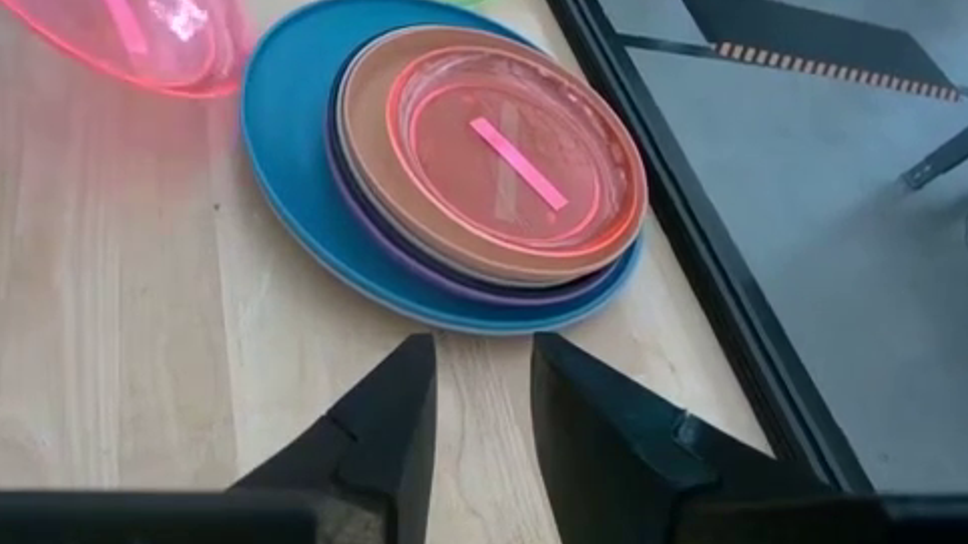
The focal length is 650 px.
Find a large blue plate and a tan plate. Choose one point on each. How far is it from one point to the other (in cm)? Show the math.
Large blue plate: at (304, 51), depth ≈ 40.7 cm
Tan plate: at (491, 255), depth ≈ 32.5 cm
Difference across the image ≈ 16.7 cm
Depth difference = 40.7 - 32.5 = 8.2 cm
Total distance = √(difference across the image² + depth difference²) = √(16.7² + 8.2²) = 18.6 cm
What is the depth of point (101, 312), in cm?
29.6
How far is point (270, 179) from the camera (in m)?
0.34
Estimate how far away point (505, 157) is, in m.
0.39
